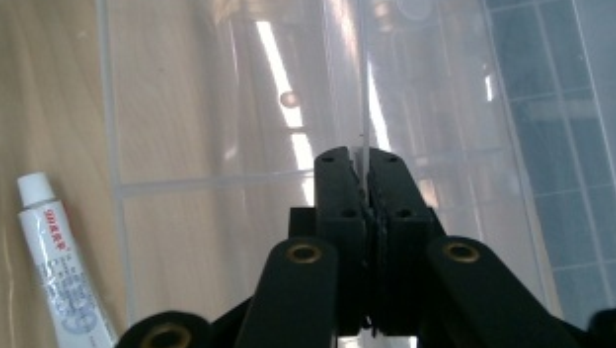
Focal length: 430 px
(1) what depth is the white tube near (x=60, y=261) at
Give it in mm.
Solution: 228
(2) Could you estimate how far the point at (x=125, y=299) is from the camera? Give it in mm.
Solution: 256
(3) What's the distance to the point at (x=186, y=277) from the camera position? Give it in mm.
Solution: 270
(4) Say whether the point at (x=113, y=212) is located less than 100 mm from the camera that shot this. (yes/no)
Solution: No
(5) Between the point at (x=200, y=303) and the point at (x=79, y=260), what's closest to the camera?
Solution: point at (x=79, y=260)
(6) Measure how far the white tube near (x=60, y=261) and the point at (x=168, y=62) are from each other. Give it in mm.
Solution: 137
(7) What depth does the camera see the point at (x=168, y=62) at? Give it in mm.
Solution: 283
